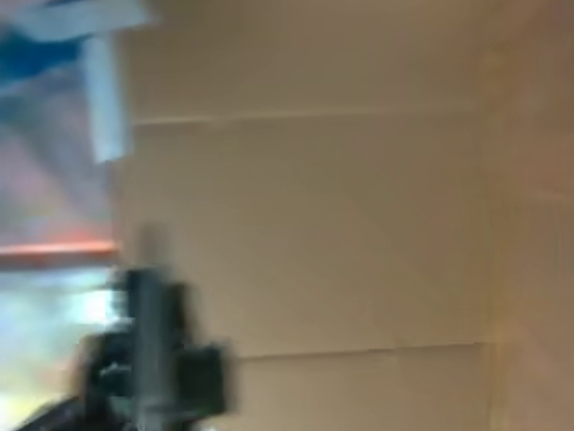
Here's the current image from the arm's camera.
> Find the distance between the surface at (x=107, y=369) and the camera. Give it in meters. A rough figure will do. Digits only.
0.36
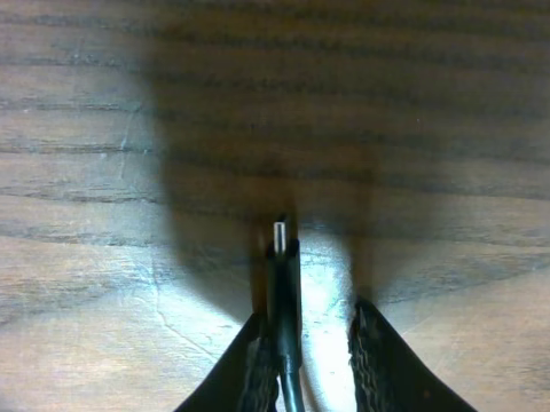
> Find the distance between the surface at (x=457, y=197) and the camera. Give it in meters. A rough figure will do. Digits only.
0.08
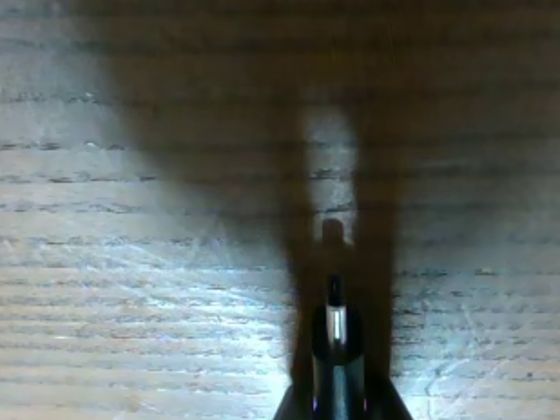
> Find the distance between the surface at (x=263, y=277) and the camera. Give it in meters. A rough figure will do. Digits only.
0.08
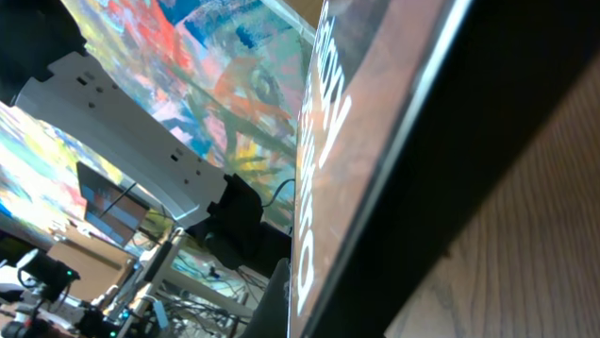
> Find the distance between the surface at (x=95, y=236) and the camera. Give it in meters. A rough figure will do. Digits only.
3.22
